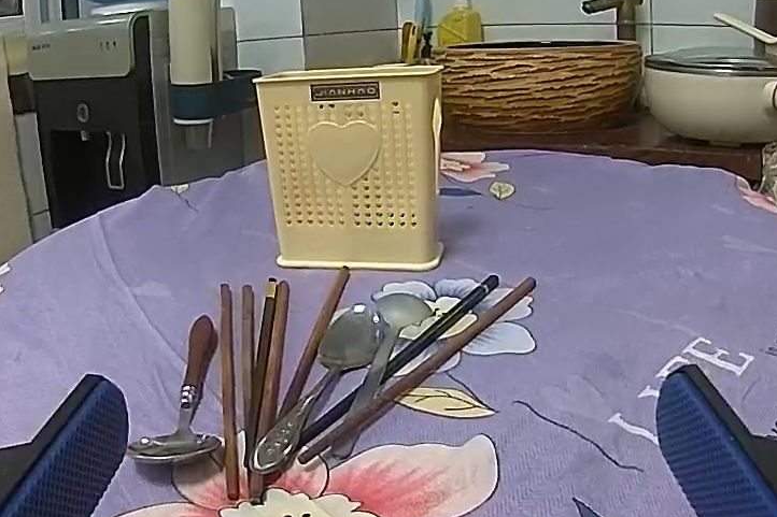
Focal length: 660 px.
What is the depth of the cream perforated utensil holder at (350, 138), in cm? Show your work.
Actual size ≈ 13.4 cm
Opposite edges: (268, 169), (437, 168)
Size in the image = √((437 − 268)² + (169 − 168)²) = 169 px
Depth = focal length × actual size ÷ size in the image = 660 × 13.4 ÷ 169 = 52.3 cm
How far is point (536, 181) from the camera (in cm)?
75.8
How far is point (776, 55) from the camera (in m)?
0.885
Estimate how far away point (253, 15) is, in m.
1.243
